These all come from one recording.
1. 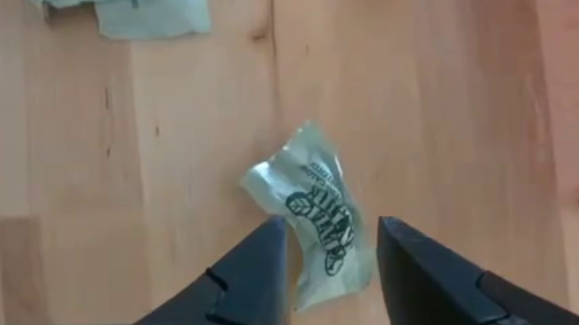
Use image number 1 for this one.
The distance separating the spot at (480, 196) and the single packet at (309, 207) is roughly six centimetres.
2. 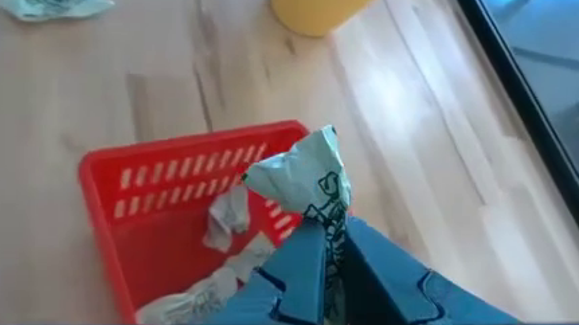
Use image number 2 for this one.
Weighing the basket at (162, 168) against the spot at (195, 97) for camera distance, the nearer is the basket at (162, 168).
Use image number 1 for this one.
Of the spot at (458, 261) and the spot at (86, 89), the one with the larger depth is the spot at (86, 89).
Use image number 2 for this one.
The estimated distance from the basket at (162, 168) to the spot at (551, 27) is three hundred thirty-eight centimetres.
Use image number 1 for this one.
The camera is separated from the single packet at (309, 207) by thirteen centimetres.
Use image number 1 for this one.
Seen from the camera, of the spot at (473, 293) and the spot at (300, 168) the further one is the spot at (300, 168).
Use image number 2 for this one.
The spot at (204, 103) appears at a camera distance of twenty-eight centimetres.
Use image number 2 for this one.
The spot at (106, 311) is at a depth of twenty centimetres.
